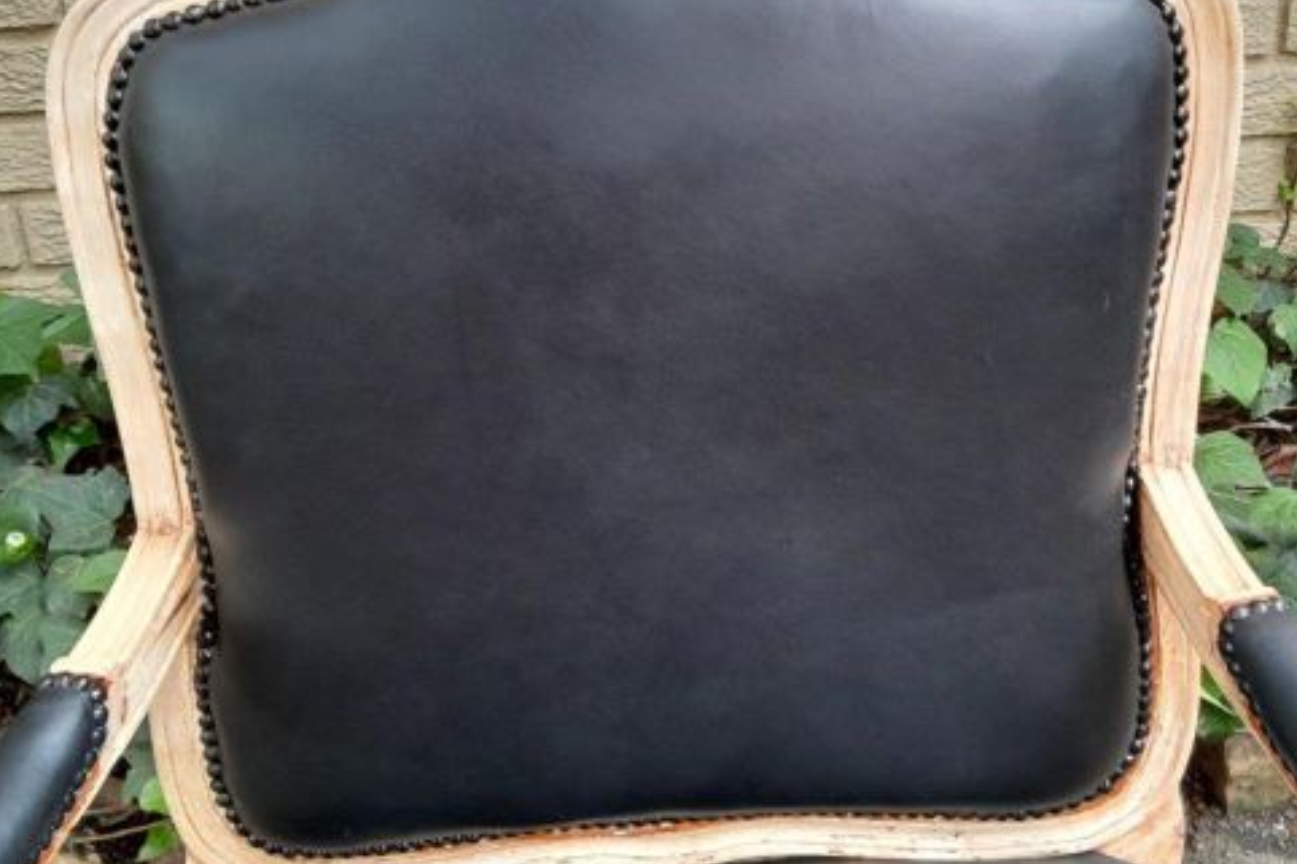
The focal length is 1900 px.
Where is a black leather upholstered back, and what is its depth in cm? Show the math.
Position in the image: (655, 367)
Endpoints: (178, 399), (1139, 335)
Apparent size = √((1139 - 178)² + (399 - 335)²) = 963 px
True size ≈ 48.5 cm
Depth = focal length × true size / apparent size = 1900 × 48.5 / 963 = 95.7 cm
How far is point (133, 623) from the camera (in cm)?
95.2
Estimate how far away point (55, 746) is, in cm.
87.8
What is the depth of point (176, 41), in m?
0.941
